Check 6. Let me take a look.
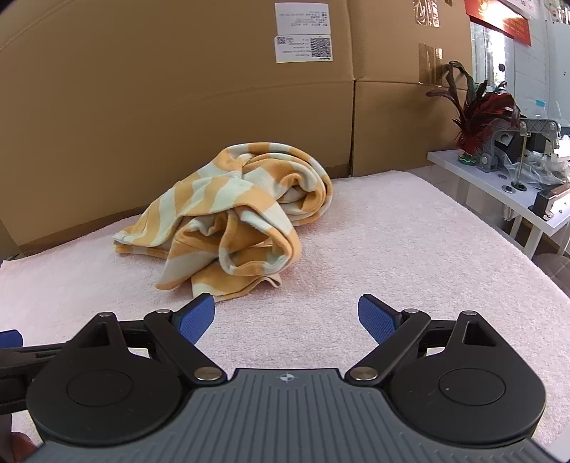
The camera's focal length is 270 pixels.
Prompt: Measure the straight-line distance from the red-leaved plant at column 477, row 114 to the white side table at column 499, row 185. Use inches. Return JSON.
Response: {"value_in": 5.0}

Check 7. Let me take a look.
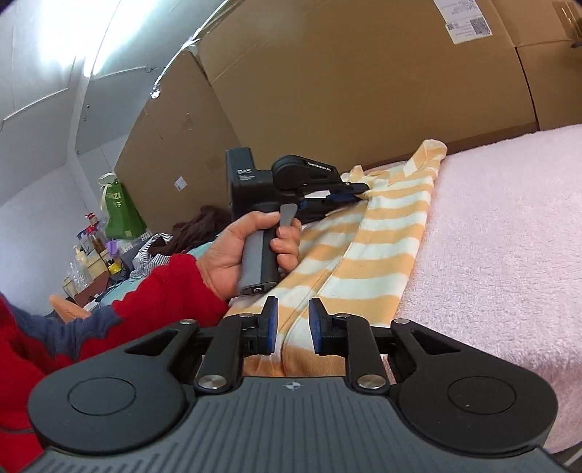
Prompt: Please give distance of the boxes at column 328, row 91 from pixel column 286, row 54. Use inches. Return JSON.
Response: {"value_in": 4.8}

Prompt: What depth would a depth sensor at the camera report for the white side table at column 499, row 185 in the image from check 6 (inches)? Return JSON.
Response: {"value_in": 12.1}

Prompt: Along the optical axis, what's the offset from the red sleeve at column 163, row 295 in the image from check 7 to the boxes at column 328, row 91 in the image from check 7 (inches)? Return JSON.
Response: {"value_in": 8.6}

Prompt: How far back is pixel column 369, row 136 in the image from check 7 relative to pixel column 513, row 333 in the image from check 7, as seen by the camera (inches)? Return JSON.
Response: {"value_in": 14.6}

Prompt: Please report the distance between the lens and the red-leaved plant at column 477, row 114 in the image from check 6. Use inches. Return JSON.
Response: {"value_in": 12.6}

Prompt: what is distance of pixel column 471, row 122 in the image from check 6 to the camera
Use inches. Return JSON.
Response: {"value_in": 13.4}

